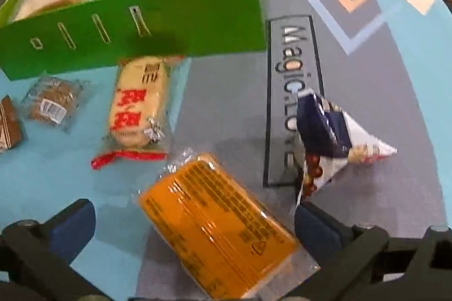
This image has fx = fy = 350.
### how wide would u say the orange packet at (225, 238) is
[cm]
4.1

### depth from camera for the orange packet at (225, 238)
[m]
0.135

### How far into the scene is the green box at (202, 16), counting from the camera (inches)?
9.5

